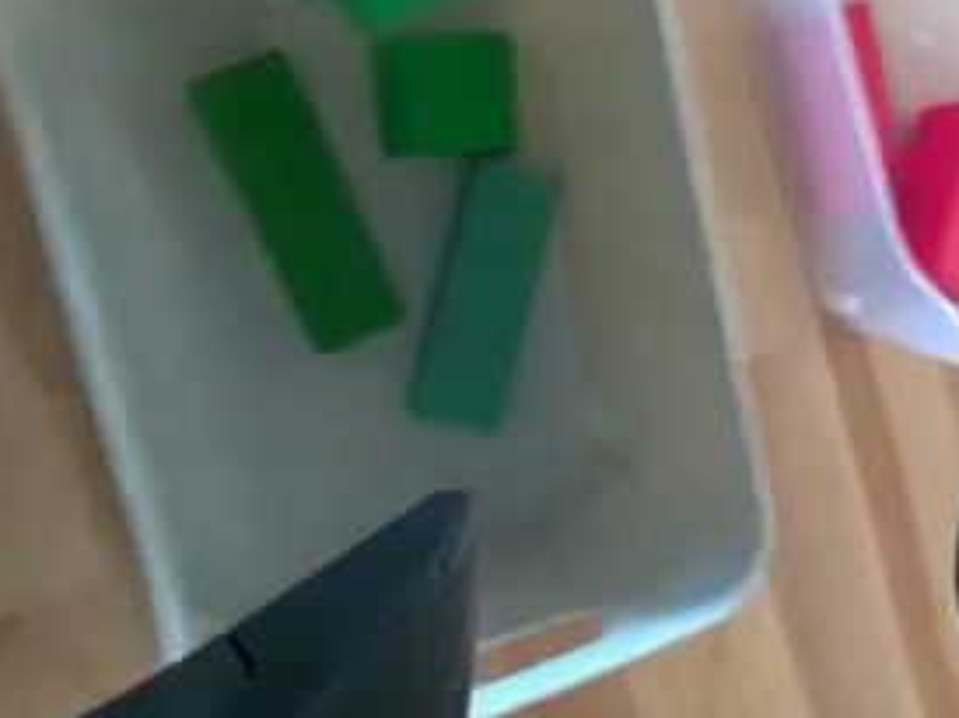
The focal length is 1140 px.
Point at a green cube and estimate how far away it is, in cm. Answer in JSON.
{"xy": [246, 99], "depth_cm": 28.8}
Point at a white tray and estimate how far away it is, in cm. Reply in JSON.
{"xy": [271, 457], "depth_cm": 30.8}
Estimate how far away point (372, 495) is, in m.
0.32
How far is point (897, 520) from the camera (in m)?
0.40
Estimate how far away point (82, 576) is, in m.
0.29
